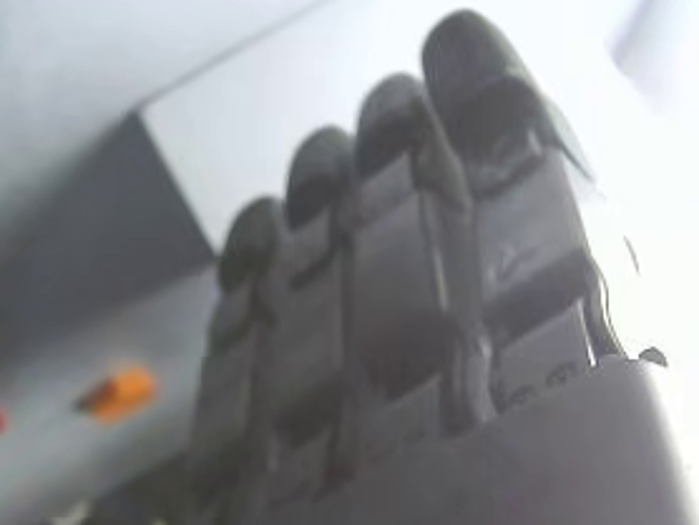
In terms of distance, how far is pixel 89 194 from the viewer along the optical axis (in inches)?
12.76

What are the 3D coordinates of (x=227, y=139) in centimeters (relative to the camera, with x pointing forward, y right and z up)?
(28.5, -4.2, 4.2)

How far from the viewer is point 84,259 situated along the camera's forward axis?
14.51 inches

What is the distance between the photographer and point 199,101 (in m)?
0.29

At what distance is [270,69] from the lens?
0.959 feet

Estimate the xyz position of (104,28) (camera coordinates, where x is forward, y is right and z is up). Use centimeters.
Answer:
(25.0, -7.3, 7.0)

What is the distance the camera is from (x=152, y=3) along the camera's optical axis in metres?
0.25

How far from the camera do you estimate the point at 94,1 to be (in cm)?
23.8

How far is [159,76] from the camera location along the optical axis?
0.28 m

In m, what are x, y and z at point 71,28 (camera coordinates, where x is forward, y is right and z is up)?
(0.242, -0.081, 0.068)

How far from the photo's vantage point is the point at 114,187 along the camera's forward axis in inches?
12.93

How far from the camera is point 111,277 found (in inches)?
15.77
